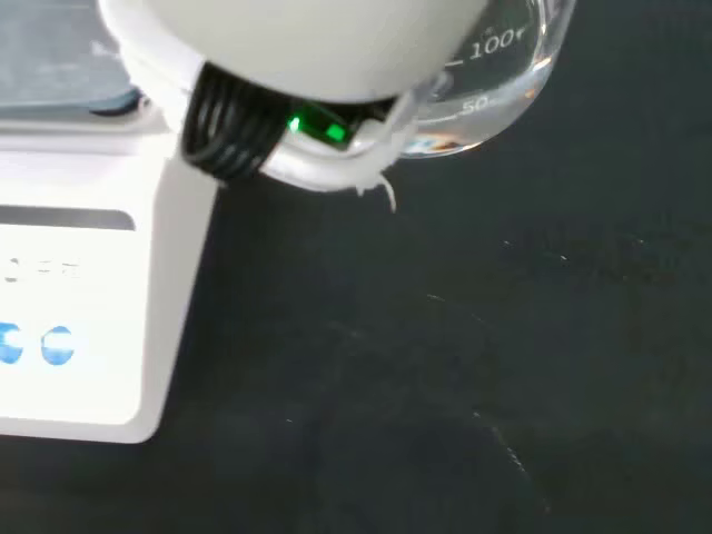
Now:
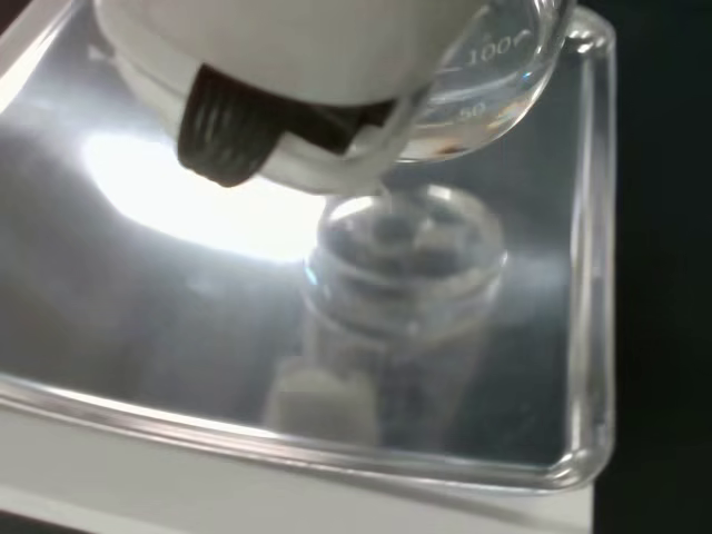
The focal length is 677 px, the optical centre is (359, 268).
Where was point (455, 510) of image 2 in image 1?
[85, 150]
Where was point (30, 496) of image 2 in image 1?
out of view
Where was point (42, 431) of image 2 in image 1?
out of view
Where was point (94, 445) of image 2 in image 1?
out of view
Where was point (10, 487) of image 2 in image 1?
out of view
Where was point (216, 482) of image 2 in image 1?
out of view
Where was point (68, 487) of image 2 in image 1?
out of view
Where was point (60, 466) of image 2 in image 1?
out of view
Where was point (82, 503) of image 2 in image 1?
out of view
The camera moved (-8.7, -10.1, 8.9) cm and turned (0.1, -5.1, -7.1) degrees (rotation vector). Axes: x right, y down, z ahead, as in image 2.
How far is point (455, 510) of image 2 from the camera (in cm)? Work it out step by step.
Same point in image 1: (85, 150)
Lens distortion: small
Corrected for the turn = (85, 150) rotated by (-0.1, 5.1, 7.1) degrees = (169, 126)
Disparity in y = 126 - 510 = -384 px
Pixels from centre = 126 - 268 = -142 px
Depth = (focal length × move down - pixels from centre × move ahead) / disparity = (677 × (-10.1) - (-142) × 8.9) / (-384) = (-6837.7 - (-1263.8)) / (-384) = -5573.9 / (-384) = 14.5 cm
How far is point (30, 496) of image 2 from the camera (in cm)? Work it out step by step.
Same point in image 1: out of view, so can't triangulate
Depth ≈ 15.0 cm
